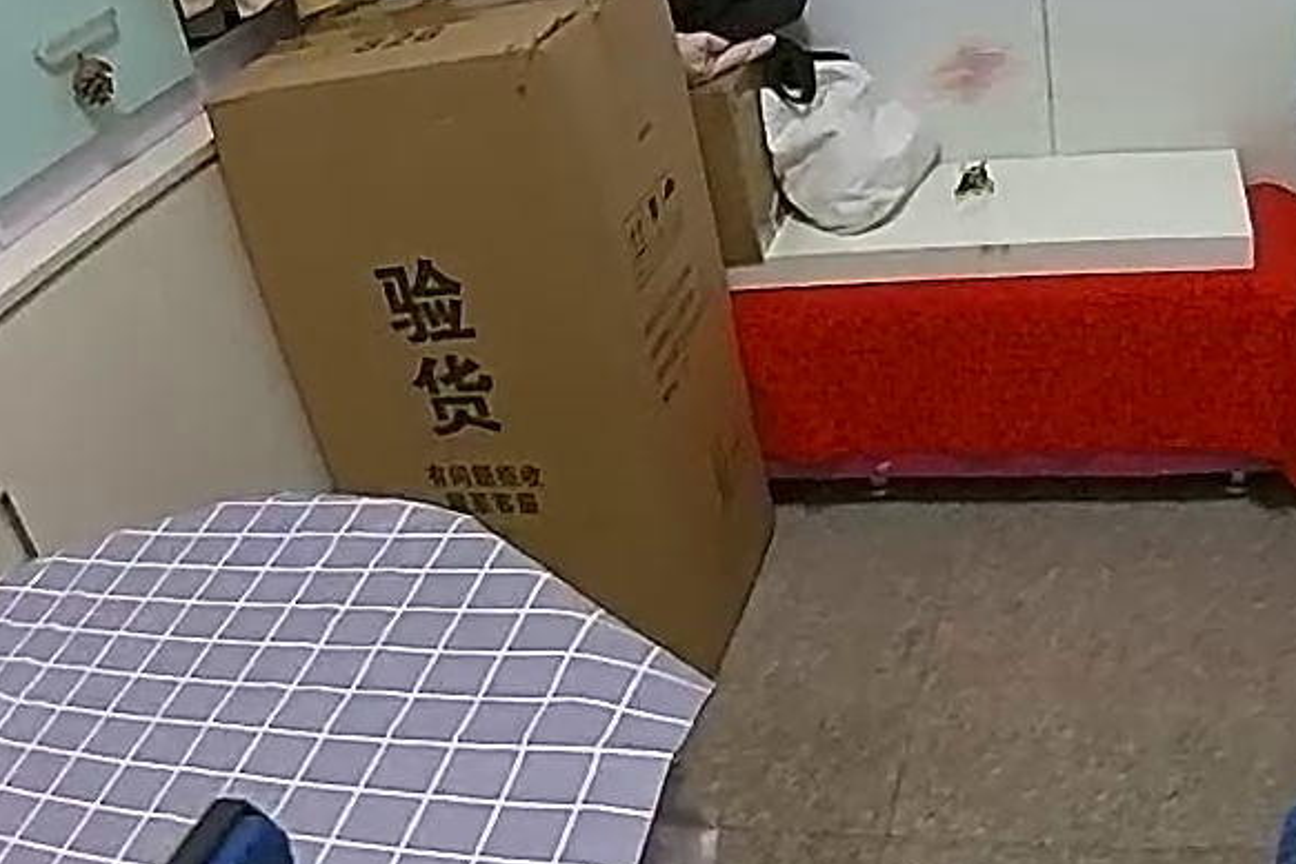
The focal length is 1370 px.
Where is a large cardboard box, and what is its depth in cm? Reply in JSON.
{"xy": [463, 183], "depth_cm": 136.7}
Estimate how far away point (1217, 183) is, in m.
1.796
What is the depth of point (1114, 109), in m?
1.906
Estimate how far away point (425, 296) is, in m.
1.463
